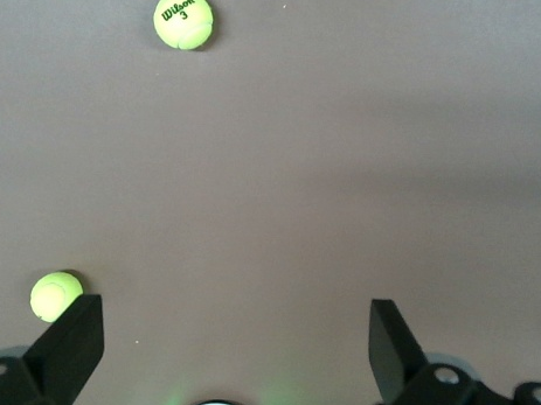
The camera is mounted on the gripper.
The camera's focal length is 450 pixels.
how far to the tennis ball at [182, 19] from gripper tips in each direction
Roughly is fine. Reply in plain English.
=> To touch the tennis ball at [182, 19], the robot must shift its gripper 0.08 m left, 0.18 m up and 0.37 m forward.
